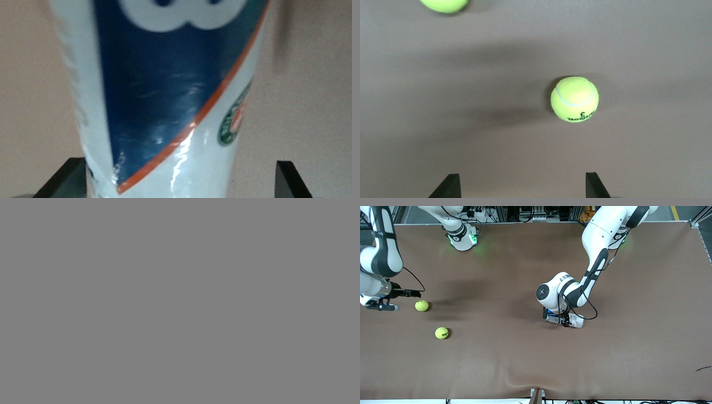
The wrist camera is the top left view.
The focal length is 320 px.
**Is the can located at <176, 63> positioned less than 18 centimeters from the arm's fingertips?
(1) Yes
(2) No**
1

